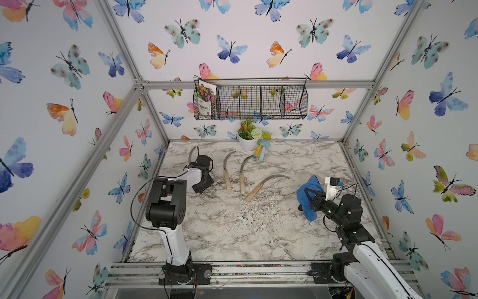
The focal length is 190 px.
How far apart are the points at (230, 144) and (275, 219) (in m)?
0.562
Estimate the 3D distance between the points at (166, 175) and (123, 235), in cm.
34.6
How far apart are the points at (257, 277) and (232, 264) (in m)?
0.111
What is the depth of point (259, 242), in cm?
83.7
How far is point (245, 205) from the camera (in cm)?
94.8
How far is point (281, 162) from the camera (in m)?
1.121
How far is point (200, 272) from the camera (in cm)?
75.6
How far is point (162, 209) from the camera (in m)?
0.520
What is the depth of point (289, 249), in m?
0.817
